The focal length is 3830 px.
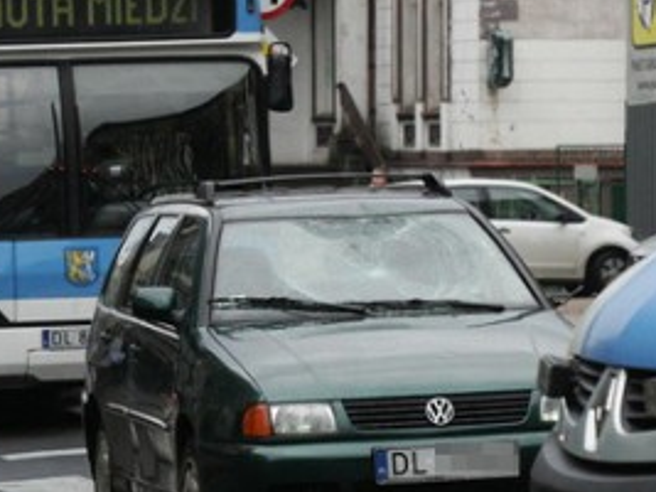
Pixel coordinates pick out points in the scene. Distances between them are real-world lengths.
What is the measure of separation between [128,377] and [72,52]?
7.94 meters

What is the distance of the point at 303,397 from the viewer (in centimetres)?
1421

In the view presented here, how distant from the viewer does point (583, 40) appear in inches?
2301

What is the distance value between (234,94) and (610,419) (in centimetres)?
1626

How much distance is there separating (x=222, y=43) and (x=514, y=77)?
34.3 m

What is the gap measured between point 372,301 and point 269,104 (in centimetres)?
836

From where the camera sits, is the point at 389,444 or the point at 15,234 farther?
the point at 15,234

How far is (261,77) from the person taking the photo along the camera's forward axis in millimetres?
23842

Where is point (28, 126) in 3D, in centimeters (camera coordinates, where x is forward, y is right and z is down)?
(2408, -188, -75)

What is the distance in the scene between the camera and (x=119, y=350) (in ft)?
54.8

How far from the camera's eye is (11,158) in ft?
79.3

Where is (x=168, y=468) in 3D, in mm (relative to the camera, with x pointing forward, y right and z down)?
(15346, -640, 891)

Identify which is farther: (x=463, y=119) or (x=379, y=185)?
(x=463, y=119)

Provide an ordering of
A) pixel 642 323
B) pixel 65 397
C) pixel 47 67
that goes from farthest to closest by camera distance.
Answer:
pixel 65 397, pixel 47 67, pixel 642 323

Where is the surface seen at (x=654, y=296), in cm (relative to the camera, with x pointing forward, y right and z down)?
(779, 67, 10)

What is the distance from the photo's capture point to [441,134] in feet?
193

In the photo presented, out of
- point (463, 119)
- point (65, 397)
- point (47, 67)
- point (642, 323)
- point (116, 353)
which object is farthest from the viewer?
point (463, 119)

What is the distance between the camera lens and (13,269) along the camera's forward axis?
2424cm

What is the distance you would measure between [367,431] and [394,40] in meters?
46.9

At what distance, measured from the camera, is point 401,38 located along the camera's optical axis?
199 feet

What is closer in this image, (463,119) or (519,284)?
(519,284)

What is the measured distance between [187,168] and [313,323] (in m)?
8.88

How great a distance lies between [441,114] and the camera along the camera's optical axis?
58773mm
